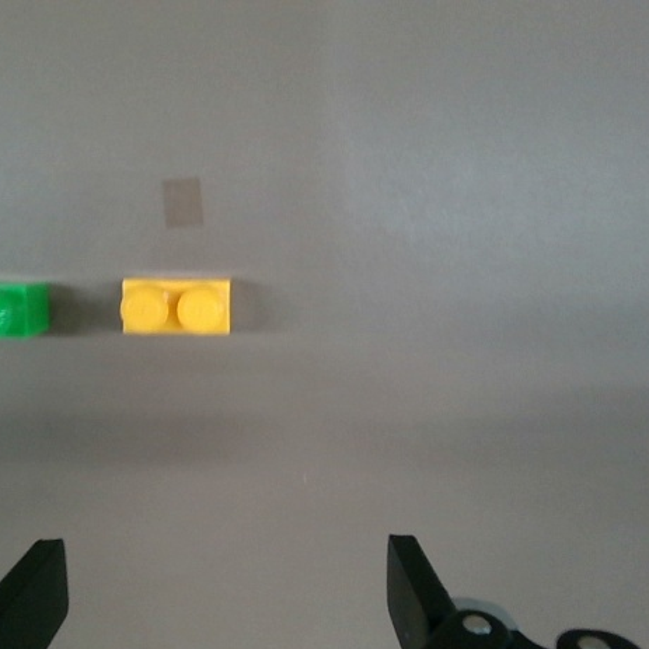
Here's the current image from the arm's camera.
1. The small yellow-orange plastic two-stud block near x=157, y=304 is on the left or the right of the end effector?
Left.
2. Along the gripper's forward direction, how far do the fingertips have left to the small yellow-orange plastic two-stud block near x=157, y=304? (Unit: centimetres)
14.5 centimeters.
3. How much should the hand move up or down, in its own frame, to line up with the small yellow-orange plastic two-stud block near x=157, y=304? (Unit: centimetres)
7.1 centimeters up.
